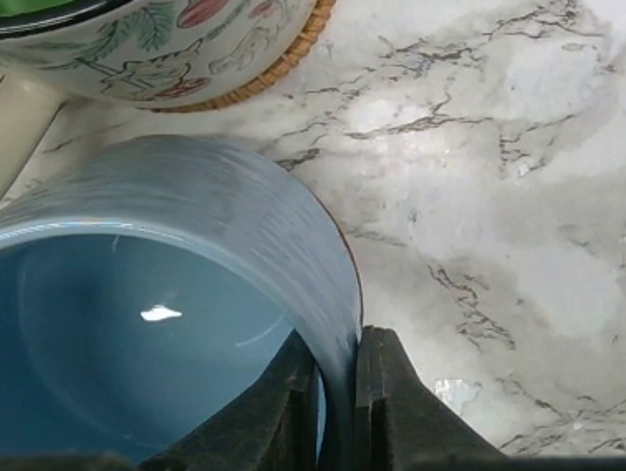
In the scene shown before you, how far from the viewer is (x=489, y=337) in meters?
0.221

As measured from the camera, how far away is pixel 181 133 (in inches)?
8.21

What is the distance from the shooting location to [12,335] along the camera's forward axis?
0.548 ft

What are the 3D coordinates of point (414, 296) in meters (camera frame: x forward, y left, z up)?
(0.218, -0.035, -0.020)

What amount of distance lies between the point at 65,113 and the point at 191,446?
0.501 ft

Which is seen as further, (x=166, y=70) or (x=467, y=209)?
(x=467, y=209)

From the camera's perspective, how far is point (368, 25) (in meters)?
0.207

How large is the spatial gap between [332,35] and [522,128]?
6.9 cm

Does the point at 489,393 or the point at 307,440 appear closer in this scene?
the point at 307,440

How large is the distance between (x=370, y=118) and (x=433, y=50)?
0.030m

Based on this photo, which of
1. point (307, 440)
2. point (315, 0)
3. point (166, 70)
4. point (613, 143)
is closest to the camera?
point (307, 440)

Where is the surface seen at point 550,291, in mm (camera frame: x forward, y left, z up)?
(219, -83, -19)

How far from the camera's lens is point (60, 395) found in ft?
0.584

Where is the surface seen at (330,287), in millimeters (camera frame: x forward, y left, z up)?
(141, -4, -11)

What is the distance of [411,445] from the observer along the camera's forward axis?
0.080 meters

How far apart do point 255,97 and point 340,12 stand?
37mm

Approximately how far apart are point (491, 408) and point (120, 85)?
0.163 metres

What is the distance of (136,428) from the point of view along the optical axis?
0.611ft

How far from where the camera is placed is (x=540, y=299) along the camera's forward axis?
0.220 metres

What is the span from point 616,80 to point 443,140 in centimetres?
6.3

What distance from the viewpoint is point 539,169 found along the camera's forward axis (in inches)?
8.43

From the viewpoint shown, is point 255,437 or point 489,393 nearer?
point 255,437

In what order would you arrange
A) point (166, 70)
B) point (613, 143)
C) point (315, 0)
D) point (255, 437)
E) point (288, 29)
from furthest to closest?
point (613, 143)
point (315, 0)
point (288, 29)
point (166, 70)
point (255, 437)
